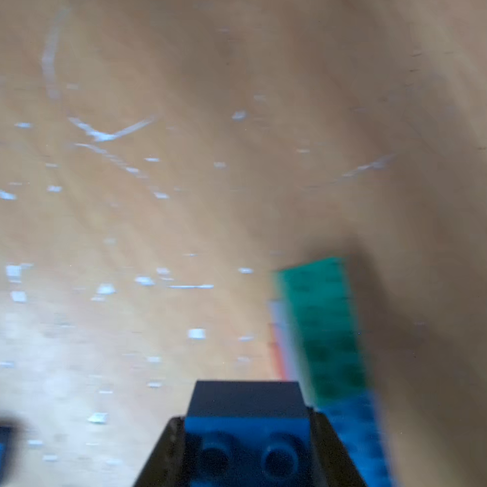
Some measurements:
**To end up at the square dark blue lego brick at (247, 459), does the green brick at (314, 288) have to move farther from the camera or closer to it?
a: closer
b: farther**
a

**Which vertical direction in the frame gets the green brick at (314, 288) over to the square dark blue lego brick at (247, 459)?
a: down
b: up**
a

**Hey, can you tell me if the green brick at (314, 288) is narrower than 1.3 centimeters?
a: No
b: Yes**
a

